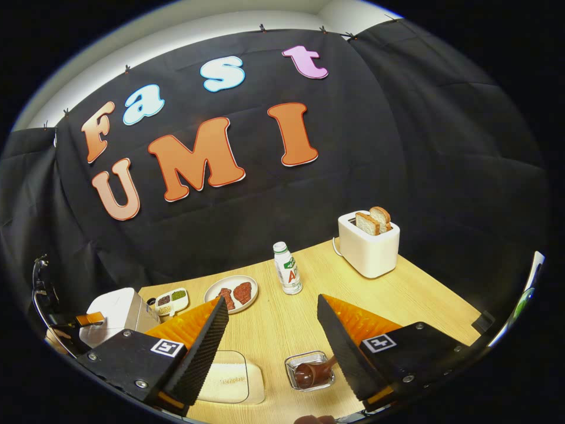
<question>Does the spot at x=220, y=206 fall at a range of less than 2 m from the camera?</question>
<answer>yes</answer>
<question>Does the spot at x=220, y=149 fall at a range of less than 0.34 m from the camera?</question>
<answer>no</answer>
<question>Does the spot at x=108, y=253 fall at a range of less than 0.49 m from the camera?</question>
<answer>no</answer>
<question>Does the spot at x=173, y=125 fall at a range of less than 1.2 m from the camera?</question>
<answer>yes</answer>
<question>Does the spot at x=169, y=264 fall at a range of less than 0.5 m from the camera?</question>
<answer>no</answer>
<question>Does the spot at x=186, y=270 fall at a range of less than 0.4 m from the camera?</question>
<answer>no</answer>
